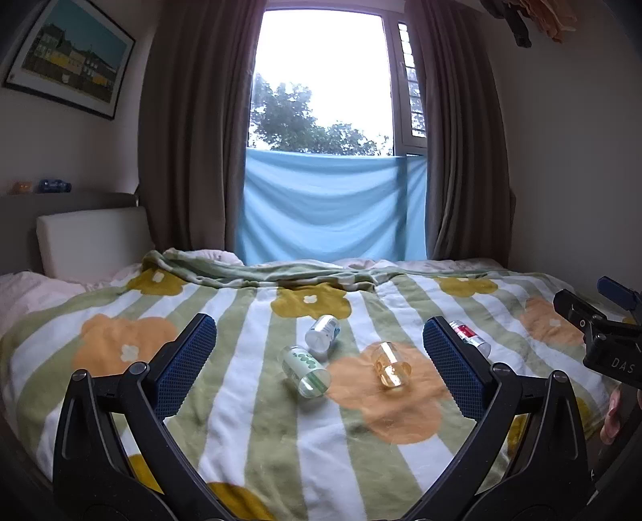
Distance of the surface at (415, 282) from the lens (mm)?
837

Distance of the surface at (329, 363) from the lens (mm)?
485

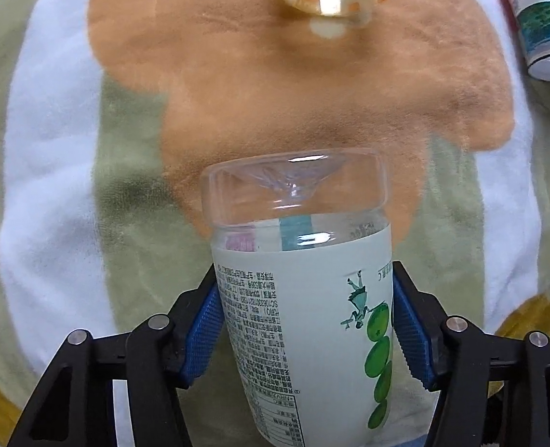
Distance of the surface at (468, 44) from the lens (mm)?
135

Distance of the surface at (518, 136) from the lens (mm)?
147

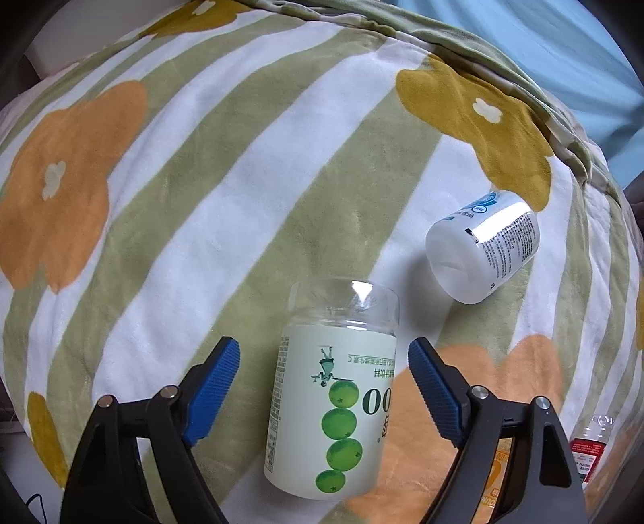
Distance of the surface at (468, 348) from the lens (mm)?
160

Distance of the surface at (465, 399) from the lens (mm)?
67

